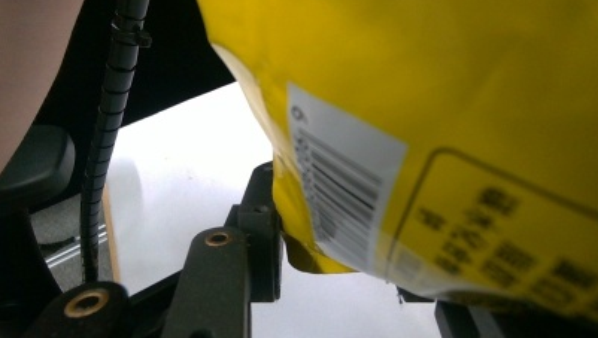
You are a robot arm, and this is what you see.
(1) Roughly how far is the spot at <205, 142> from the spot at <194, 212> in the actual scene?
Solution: 8.7cm
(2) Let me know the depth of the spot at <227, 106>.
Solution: 35.9cm
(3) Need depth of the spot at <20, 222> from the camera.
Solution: 28.1cm
